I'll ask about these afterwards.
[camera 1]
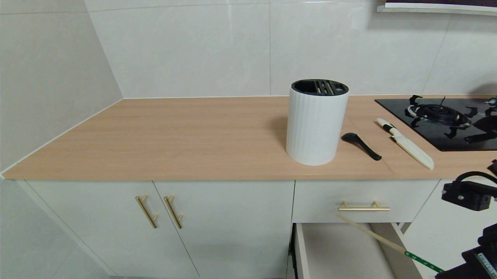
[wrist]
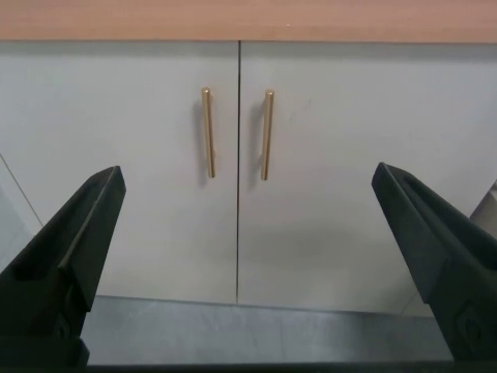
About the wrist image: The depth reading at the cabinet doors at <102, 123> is 0.415 m.
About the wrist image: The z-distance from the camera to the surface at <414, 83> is 0.374 m.
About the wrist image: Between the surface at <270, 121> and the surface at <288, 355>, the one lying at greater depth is the surface at <288, 355>.
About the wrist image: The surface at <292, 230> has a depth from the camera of 0.537 m.
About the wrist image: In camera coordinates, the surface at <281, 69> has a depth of 0.364 m.
